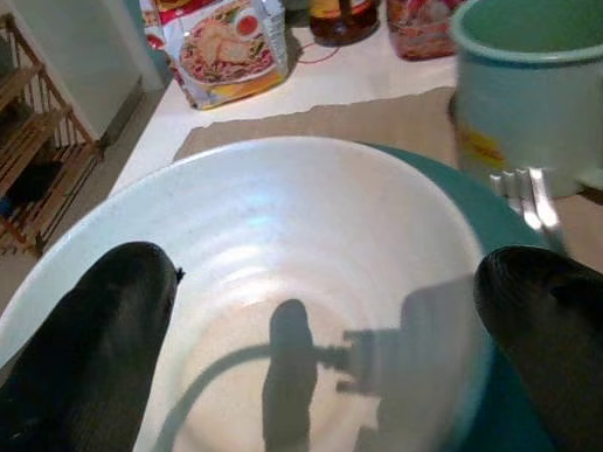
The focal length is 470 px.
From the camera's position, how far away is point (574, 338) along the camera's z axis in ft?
0.240

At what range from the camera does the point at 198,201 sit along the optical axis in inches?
7.61

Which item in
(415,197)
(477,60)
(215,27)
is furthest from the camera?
(215,27)

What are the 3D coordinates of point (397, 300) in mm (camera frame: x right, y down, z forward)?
(35, 27, 172)

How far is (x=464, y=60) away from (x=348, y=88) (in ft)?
0.524

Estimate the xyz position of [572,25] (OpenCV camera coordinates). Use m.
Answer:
(0.129, -0.096, 0.228)

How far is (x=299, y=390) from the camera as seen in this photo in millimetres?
177

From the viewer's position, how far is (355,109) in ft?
1.110

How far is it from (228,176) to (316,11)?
264mm

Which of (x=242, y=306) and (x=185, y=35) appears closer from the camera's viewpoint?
(x=242, y=306)

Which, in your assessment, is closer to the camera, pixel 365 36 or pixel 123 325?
pixel 123 325

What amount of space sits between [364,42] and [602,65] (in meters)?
0.248

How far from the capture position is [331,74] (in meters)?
0.378

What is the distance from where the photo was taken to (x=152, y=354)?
8.8 cm

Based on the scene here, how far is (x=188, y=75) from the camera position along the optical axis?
14.64 inches

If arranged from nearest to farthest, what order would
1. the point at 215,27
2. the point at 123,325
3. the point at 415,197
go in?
the point at 123,325, the point at 415,197, the point at 215,27

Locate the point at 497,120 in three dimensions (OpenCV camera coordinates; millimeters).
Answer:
(86, -47, 210)

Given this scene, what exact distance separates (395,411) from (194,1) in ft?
1.033

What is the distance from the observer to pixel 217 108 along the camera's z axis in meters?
0.385

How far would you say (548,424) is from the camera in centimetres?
8.0

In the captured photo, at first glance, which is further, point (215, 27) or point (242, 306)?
point (215, 27)

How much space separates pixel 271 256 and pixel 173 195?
4.9 cm

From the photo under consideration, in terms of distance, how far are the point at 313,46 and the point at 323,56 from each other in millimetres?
24
